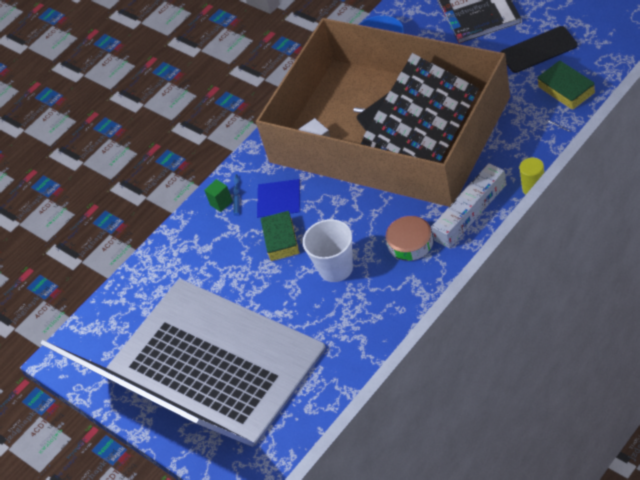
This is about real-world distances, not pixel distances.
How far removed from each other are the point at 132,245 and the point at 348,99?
1156 mm

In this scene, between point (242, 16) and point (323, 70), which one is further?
point (242, 16)

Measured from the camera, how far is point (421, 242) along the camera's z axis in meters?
2.594

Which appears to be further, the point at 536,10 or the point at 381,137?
the point at 536,10

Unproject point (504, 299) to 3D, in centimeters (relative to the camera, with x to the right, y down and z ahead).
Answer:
(30.6, 9.9, 234.7)

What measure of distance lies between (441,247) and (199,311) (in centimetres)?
46.3

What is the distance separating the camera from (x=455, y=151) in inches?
103.07

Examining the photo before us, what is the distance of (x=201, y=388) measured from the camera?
2512 mm

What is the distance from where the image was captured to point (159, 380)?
254.1cm

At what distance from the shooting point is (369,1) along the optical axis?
4.295m

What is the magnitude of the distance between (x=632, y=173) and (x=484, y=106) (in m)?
0.317

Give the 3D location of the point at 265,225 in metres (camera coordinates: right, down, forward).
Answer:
(-0.104, -0.028, 2.697)

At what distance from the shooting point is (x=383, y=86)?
2.908 m

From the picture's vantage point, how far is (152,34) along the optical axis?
439.2 cm

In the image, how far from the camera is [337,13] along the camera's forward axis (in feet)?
14.070

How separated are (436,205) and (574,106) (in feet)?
1.139
